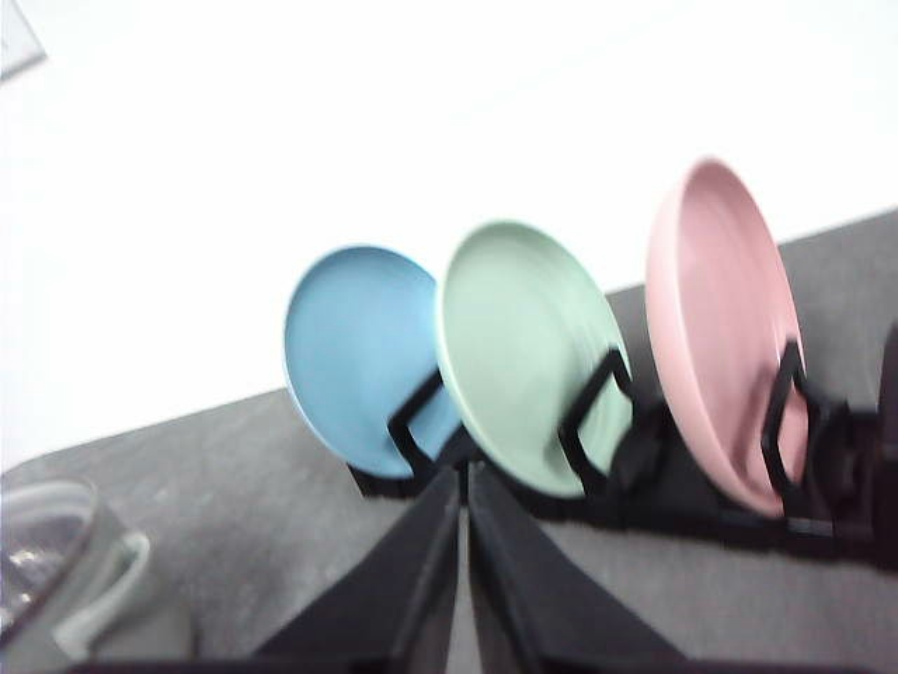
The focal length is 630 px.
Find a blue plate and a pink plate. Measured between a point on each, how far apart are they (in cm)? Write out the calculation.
Blue plate: at (359, 350), depth ~ 55.6 cm
Pink plate: at (719, 295), depth ~ 41.0 cm
Difference across the image ~ 25.8 cm
Depth difference = 55.6 - 41.0 = 14.6 cm
Straight-line distance = sqrt(difference across the image**2 + depth difference**2) = sqrt(25.8**2 + 14.6**2) = 29.6 cm
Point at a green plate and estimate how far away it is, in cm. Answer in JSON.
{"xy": [525, 322], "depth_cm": 48.5}
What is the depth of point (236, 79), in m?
0.73
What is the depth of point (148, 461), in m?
0.82
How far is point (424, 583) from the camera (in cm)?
8.2
